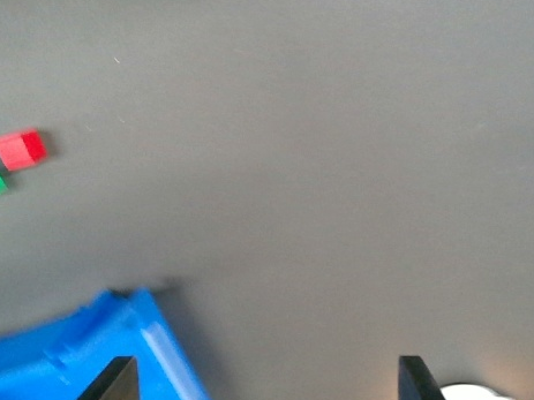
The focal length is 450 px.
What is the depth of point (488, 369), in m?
0.732
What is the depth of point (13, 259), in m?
0.620
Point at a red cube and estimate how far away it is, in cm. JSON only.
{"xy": [21, 150], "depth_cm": 52.7}
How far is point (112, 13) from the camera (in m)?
0.505
